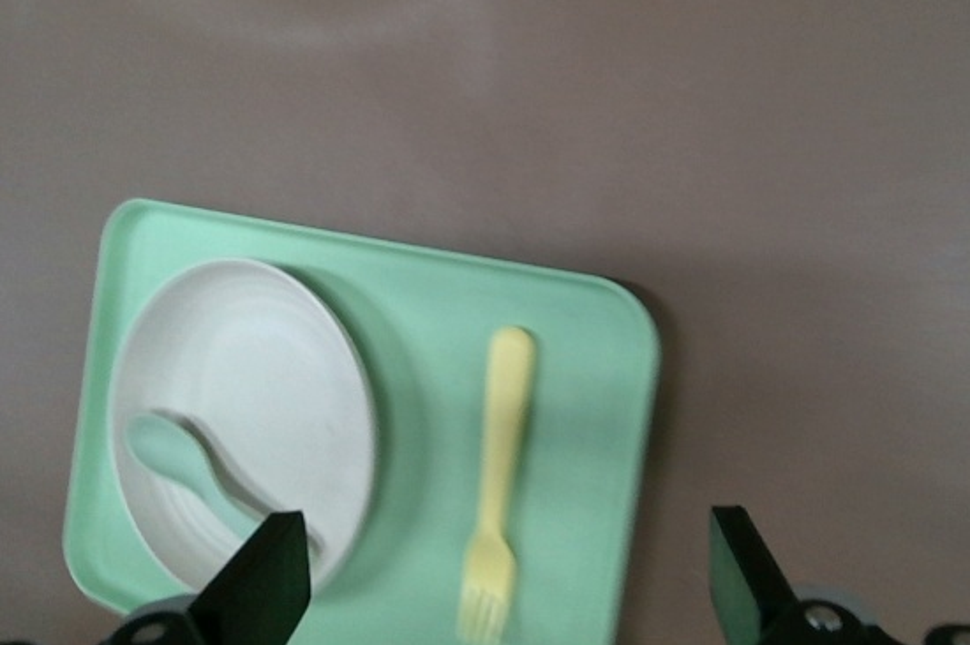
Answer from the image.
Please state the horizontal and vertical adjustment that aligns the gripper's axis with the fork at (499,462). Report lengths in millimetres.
left 15 mm; down 59 mm
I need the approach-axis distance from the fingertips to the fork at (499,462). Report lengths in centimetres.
18 cm
